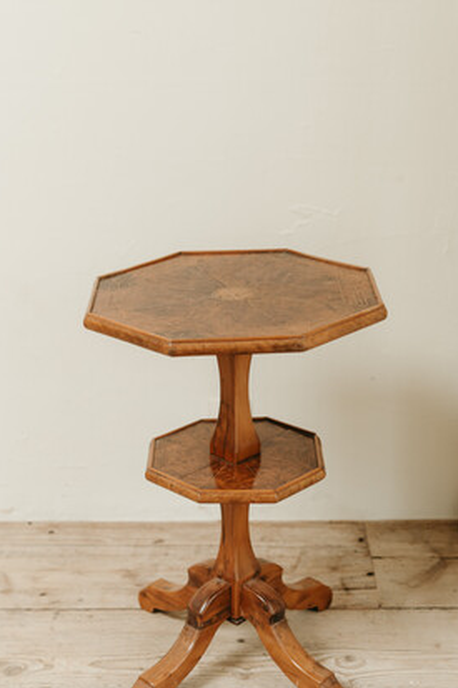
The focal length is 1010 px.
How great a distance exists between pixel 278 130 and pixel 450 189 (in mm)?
408

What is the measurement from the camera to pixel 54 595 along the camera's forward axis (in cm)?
225

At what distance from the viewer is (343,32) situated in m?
2.15

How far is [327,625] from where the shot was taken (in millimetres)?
2137

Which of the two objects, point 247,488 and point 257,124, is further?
point 257,124

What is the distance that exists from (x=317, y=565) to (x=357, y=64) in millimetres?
1131

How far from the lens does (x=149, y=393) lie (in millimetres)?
2437

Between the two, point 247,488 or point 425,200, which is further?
point 425,200

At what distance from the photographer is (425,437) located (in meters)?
2.45

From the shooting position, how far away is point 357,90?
2.19 meters

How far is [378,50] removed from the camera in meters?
2.16

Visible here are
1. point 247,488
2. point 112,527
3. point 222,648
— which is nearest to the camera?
point 247,488

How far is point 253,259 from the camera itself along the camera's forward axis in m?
2.00

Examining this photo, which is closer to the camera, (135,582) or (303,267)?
(303,267)

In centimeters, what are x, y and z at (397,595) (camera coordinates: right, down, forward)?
(37, 55, 223)

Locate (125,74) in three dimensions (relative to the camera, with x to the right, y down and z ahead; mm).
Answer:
(-227, -591, 2203)

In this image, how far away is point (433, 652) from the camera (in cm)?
204

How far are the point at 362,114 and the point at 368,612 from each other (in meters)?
1.07

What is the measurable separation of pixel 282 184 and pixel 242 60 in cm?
28

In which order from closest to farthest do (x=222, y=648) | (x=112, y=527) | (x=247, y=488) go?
(x=247, y=488), (x=222, y=648), (x=112, y=527)

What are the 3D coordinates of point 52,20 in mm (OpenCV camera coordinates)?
(-382, -699, 2175)

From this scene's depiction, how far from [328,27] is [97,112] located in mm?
541

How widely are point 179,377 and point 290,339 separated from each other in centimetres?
87
